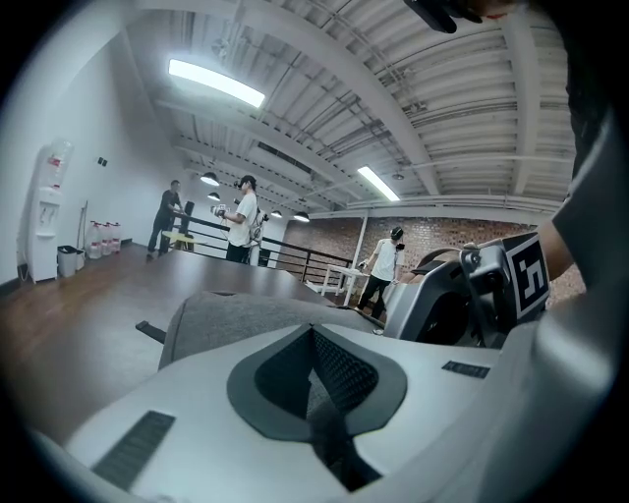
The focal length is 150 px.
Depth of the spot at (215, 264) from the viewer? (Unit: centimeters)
79.1 centimeters or so.
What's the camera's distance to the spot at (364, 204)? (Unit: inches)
It's 164.7 inches away.
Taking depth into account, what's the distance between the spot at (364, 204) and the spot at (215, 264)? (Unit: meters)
My estimate is 4.256 meters.
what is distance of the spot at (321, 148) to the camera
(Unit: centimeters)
276.2 centimeters.
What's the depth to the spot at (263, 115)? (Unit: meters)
Estimated at 2.036 meters.
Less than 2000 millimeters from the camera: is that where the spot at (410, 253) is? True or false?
false
